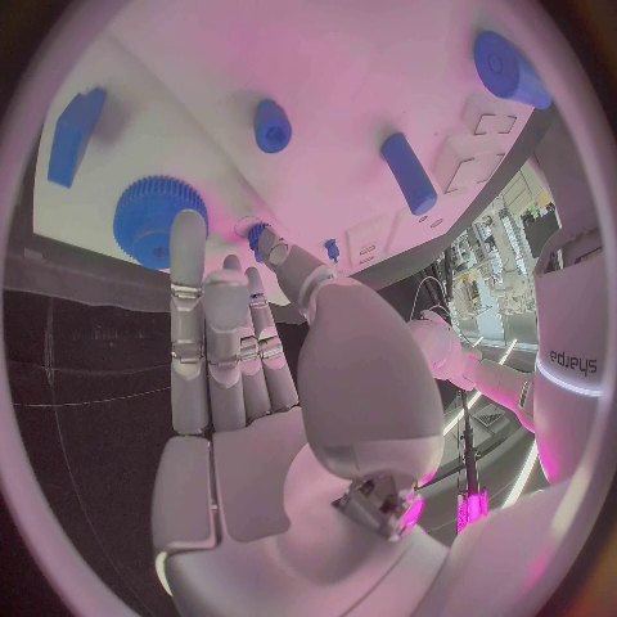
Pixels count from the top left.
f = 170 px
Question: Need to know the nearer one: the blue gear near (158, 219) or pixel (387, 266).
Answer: the blue gear near (158, 219)

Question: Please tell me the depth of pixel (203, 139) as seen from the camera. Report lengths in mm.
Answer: 59 millimeters

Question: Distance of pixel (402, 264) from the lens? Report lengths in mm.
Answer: 403 millimeters

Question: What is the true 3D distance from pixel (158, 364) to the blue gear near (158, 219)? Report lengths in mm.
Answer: 753 millimeters

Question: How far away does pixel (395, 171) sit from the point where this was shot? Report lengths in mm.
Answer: 77 millimeters

